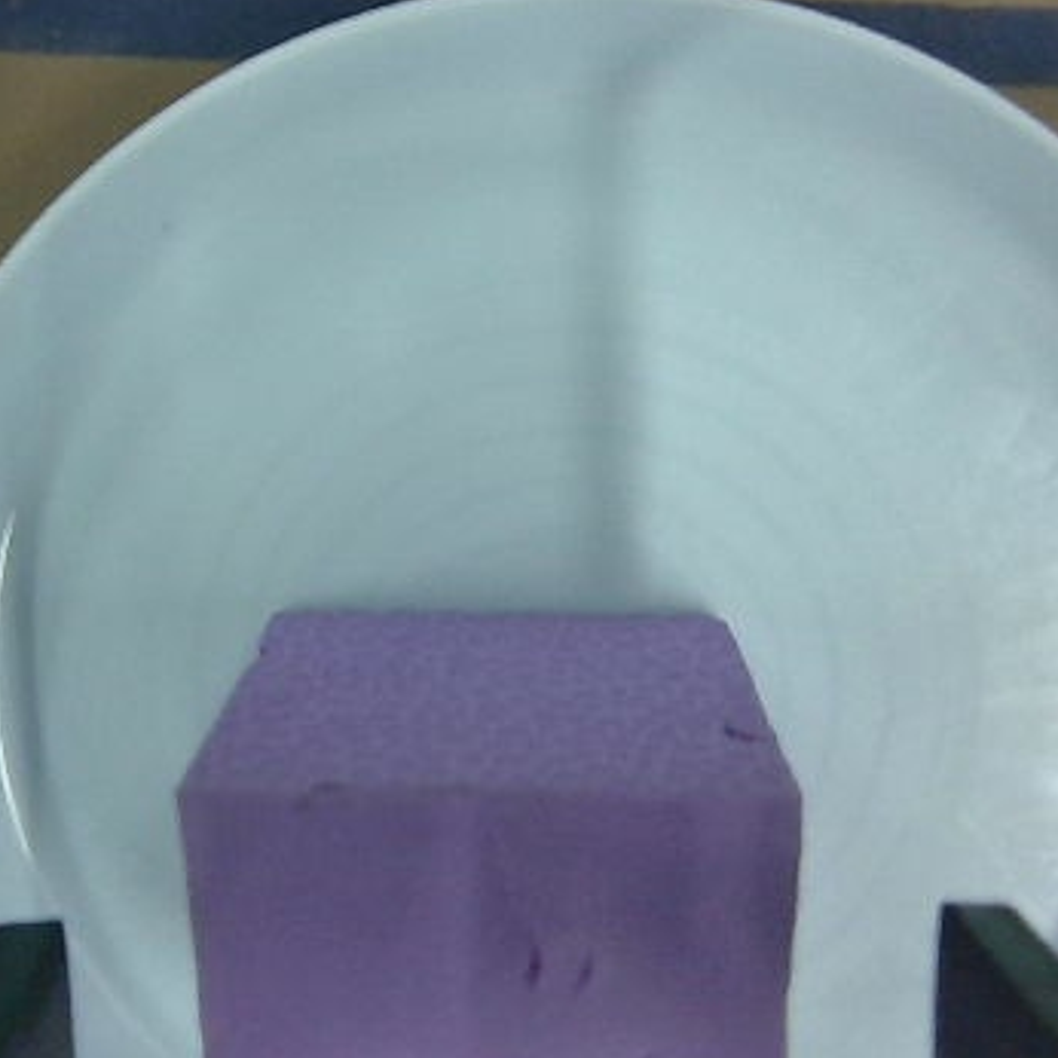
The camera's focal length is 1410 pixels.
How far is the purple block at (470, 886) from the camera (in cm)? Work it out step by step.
Real span ≈ 6.0 cm
Endpoints: (188, 886), (796, 886)
Span in pixels = 796 − 188 = 608 px
Distance from the camera = focal length × real span ÷ span in pixels = 1410 × 6.0 ÷ 608 = 13.9 cm
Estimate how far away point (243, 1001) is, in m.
0.144
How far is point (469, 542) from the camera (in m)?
0.199
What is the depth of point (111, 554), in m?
0.202
